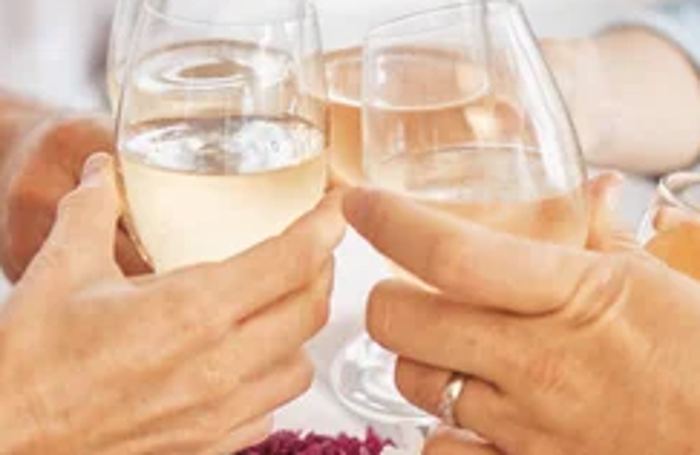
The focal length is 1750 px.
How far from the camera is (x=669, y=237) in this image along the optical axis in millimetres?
1061

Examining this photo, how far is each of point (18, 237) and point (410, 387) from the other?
49 centimetres

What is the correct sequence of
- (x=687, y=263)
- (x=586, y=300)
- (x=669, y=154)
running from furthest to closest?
(x=669, y=154), (x=687, y=263), (x=586, y=300)

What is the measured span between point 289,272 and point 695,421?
8.8 inches

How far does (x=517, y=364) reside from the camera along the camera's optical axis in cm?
89

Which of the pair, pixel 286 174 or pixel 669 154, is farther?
pixel 669 154

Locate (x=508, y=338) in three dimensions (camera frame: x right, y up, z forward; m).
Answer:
(0.08, -0.06, 0.88)

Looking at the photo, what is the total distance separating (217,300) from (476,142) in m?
0.16

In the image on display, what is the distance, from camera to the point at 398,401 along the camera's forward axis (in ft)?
3.67

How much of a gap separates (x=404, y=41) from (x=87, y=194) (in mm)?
195

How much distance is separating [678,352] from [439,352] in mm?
123

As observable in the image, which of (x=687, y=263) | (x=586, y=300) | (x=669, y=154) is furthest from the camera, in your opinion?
(x=669, y=154)

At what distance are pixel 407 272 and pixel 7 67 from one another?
174 centimetres

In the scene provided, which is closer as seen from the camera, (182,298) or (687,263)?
(182,298)

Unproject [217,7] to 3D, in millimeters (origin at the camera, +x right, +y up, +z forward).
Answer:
(-70, 117, 924)

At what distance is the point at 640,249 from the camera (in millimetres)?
1052

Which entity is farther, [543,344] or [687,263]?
[687,263]

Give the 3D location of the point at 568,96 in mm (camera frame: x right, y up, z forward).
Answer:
(221, 132, 1754)

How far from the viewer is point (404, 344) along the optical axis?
35.3 inches

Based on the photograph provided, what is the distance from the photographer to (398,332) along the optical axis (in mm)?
898

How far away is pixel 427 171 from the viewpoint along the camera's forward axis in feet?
3.04

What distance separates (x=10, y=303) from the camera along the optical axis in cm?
91

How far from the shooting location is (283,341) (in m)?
0.92
